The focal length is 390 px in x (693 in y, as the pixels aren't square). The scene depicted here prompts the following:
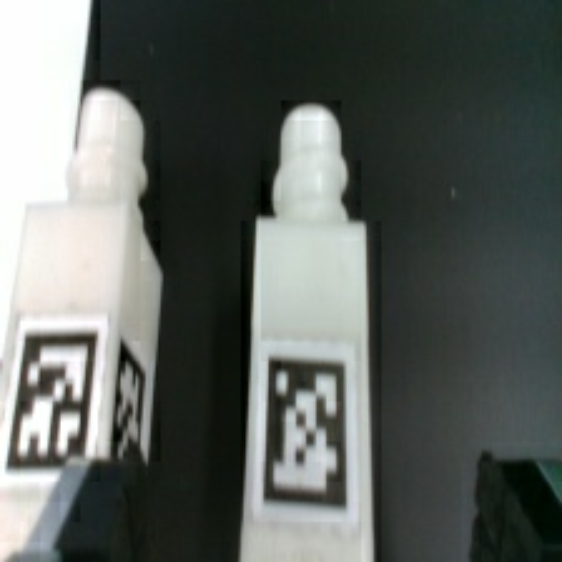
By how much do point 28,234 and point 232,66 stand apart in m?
0.081

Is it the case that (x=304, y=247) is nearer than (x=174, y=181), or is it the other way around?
(x=304, y=247)

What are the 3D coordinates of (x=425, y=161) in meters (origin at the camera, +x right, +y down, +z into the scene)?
(0.052, -0.024, 0.148)

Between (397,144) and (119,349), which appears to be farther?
(397,144)

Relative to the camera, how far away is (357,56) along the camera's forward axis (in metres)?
0.160

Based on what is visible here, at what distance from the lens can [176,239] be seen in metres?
0.142

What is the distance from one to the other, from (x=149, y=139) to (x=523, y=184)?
0.140 meters

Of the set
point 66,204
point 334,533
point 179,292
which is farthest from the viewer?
point 179,292

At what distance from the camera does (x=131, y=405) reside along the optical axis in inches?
4.41

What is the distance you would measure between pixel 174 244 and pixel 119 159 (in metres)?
0.025

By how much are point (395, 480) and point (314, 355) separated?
0.144ft

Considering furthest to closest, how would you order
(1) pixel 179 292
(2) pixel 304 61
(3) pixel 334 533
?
1. (2) pixel 304 61
2. (1) pixel 179 292
3. (3) pixel 334 533

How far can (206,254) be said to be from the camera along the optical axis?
5.55 inches

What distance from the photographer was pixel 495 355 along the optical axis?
0.131 metres

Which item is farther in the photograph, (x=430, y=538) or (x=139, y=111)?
(x=139, y=111)

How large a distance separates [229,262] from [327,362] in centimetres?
5.4

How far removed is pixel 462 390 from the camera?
12.9 cm

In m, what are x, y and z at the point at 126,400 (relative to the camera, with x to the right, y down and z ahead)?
(-0.044, 0.019, 0.110)

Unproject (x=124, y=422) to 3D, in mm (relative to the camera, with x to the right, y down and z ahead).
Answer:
(-44, 22, 108)

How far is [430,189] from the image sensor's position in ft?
0.478

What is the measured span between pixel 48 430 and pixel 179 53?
0.098m

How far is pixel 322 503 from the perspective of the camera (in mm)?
90

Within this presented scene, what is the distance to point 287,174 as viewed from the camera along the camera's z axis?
118 millimetres
